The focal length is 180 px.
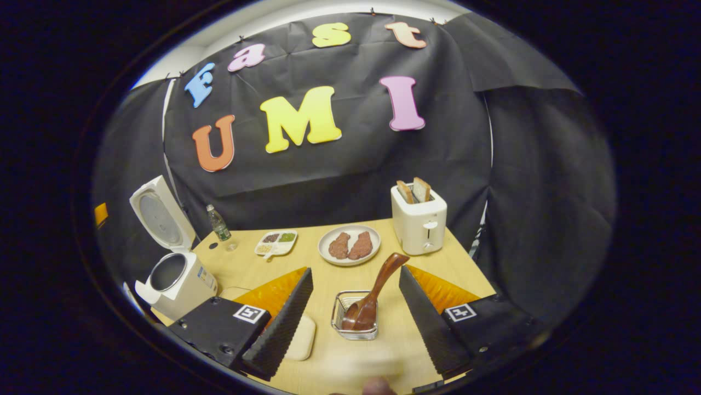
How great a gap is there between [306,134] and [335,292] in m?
0.68

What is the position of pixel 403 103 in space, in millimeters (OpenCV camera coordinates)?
(227, -485, 639)

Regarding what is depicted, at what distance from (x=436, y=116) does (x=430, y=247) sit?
25.67 inches

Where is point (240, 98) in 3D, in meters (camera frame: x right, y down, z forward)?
(-0.553, -0.574, 0.590)

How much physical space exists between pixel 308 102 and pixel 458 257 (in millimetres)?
858

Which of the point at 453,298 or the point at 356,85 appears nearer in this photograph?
the point at 453,298

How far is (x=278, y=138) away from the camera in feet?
2.27

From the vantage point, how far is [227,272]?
17.49 inches

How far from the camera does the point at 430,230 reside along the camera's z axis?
398 millimetres

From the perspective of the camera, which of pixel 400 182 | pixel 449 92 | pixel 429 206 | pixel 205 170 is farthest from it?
pixel 205 170

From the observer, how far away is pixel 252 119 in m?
0.64

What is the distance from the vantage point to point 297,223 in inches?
32.35

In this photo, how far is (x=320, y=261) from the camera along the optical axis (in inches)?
18.97

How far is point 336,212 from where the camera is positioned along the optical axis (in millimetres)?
811

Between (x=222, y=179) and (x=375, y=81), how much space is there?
2.989ft

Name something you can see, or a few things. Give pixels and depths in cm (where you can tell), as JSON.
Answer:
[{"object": "cooker", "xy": [181, 282]}, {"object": "wire chopstick holder", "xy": [355, 317]}, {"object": "brown wooden spoon", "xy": [375, 293], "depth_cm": 24.1}, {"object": "seasoning dish", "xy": [276, 243], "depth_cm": 57.9}, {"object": "pale rice container", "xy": [302, 337]}, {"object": "small bottle", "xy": [219, 224], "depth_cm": 51.7}]

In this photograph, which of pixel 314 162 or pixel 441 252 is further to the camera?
pixel 314 162

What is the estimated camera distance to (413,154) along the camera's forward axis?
0.72m
